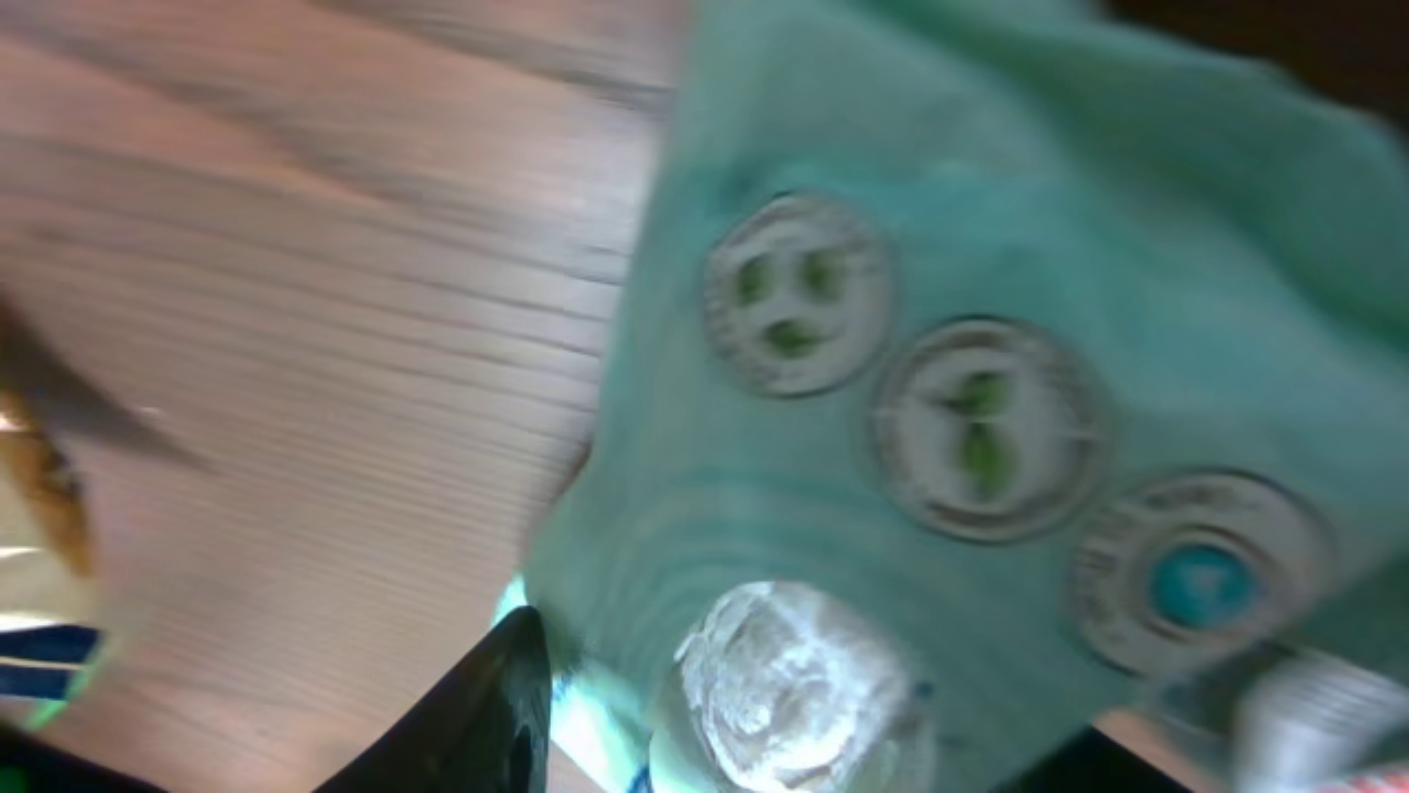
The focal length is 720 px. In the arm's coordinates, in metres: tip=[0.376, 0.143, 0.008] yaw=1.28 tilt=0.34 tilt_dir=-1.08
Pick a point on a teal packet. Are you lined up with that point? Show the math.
Teal packet: pixel (1000, 461)
Spot straight below the gripper: (728, 546)
Offset right in the image ≈ 0.028 m
Offset up in the image ≈ 0.043 m
Image right, in the arm's axes = (cos(yaw), sin(yaw)) = (cos(1.28), sin(1.28)) = (0.287, 0.958)
Image up, in the arm's axes = (-sin(yaw), cos(yaw)) = (-0.958, 0.287)
Move = offset right * image right + offset up * image up = 0.028 * (0.287, 0.958) + 0.043 * (-0.958, 0.287) = (-0.033, 0.039) m
Goal = tip + move = (0.376, 0.143) + (-0.033, 0.039) = (0.343, 0.182) m
Length of the move = sqrt((-0.033)^2 + 0.039^2) = 0.051 m
Lined up (within 0.02 m)? 0.051 >= 0.02, so no
